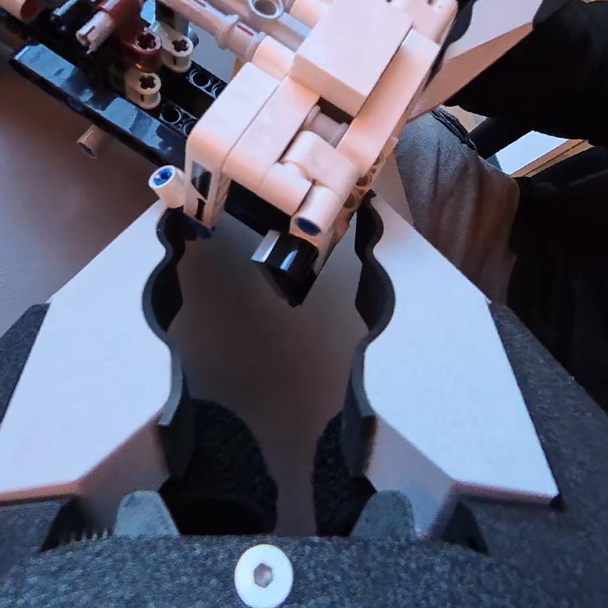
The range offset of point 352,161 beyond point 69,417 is 21 millimeters.
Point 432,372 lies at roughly 82 millimeters from the camera.
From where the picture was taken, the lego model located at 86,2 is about 99 millimeters away.
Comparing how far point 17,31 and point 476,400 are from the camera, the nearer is point 476,400.
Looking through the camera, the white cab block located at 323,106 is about 95 millimeters away.
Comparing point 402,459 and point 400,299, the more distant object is point 400,299.
